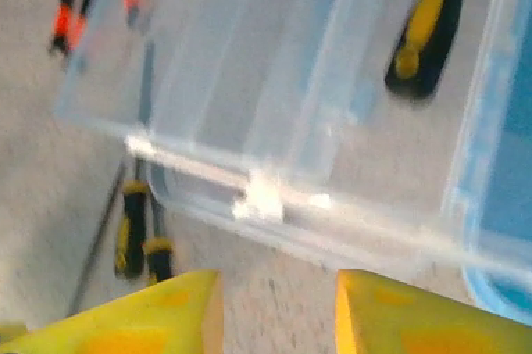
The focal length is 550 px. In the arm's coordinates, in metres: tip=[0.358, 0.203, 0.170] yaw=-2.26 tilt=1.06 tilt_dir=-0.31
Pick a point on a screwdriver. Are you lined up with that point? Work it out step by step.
Screwdriver: pixel (432, 20)
Going straight down, the gripper lands at: (503, 344)
Gap right in the image: about 0.017 m (measured parallel to the ground, though from here the point appears left of the landing spot)
Gap up in the image: about 0.093 m
Image right, in the arm's axes = (cos(yaw), sin(yaw)) = (cos(-2.26), sin(-2.26)) = (-0.636, -0.772)
Image up, in the arm's axes = (-sin(yaw), cos(yaw)) = (0.772, -0.636)
Move = gap right * image right + gap up * image up = 0.017 * (-0.636, -0.772) + 0.093 * (0.772, -0.636) = (0.061, -0.072) m
New position = tip + move = (0.358, 0.203) + (0.061, -0.072) = (0.419, 0.131) m
Length of the move = sqrt(0.061^2 + (-0.072)^2) = 0.094 m
Lined up (within 0.02 m)? 0.094 >= 0.02, so no
